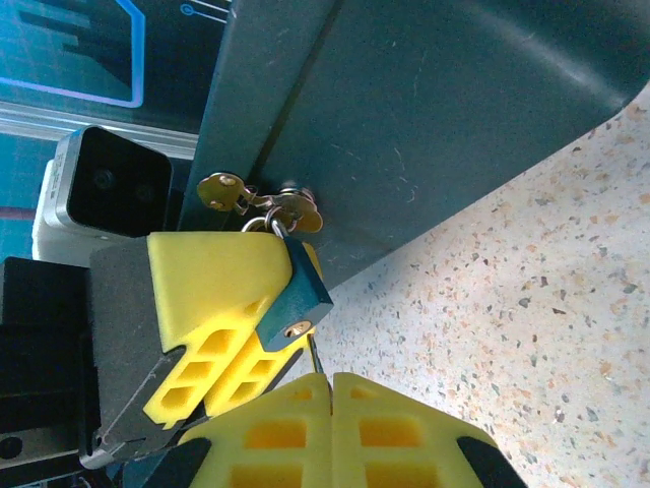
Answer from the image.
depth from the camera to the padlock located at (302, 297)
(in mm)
106
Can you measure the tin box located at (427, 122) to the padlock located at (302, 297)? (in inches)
2.1
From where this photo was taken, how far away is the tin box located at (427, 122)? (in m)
0.088
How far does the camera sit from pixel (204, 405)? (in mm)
127
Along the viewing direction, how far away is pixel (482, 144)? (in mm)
92
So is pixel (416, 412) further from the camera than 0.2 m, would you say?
no
